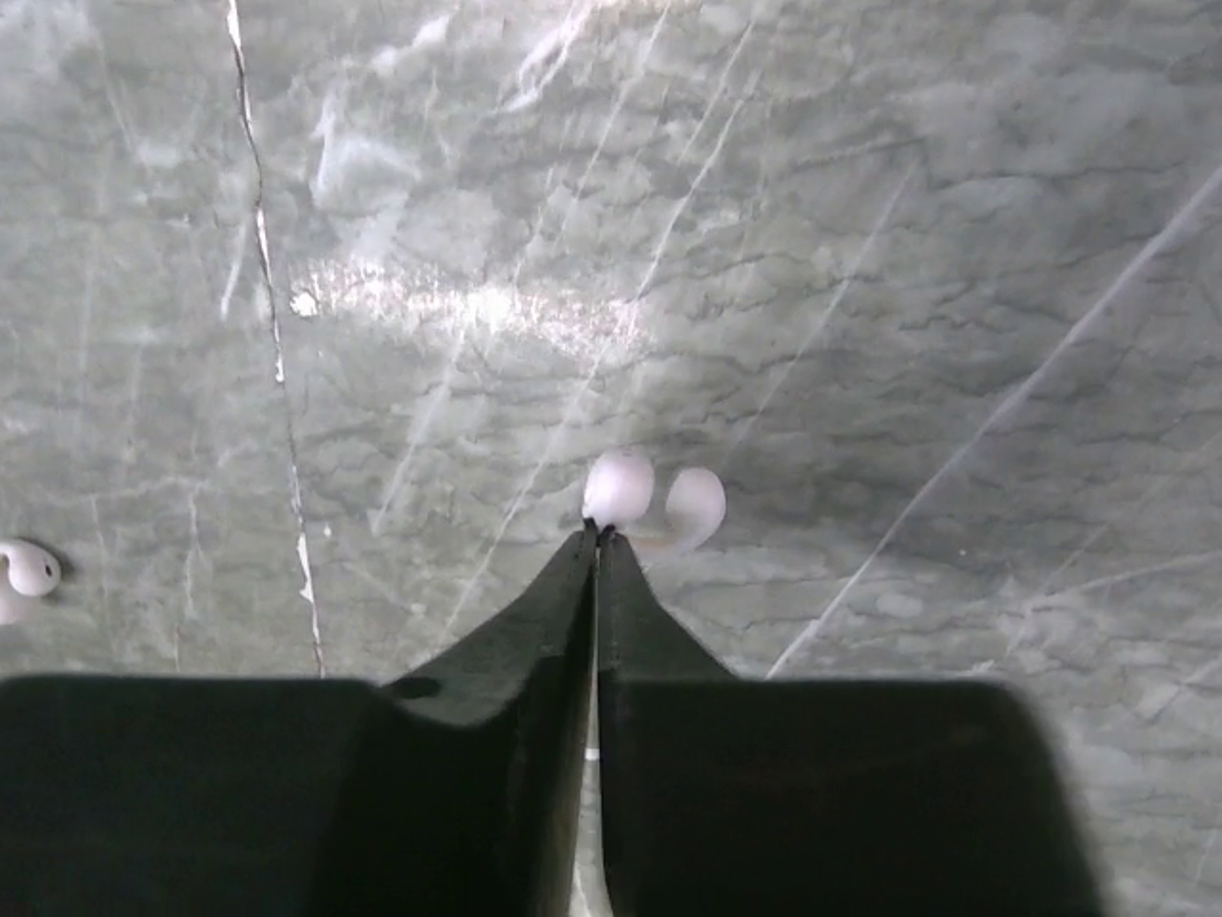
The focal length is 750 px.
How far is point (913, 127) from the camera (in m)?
0.129
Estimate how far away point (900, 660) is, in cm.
17.8
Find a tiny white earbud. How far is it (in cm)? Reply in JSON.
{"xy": [35, 572], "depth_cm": 21.9}
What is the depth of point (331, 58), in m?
0.145
